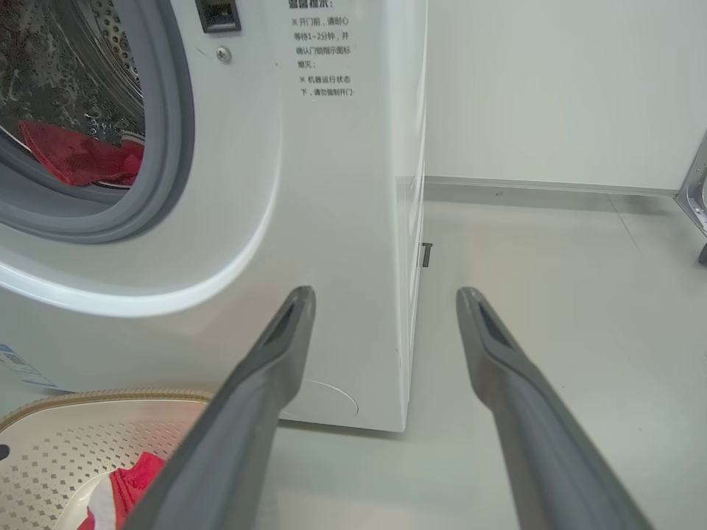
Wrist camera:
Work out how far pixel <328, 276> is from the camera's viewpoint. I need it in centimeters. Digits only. 28.3
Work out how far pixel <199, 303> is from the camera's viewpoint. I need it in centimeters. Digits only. 32.7
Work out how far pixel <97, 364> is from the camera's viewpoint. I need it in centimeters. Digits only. 43.5
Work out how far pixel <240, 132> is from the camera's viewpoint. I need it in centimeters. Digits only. 24.1
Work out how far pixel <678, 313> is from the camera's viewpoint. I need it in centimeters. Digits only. 55.0
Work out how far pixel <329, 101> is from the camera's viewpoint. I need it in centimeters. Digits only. 20.5
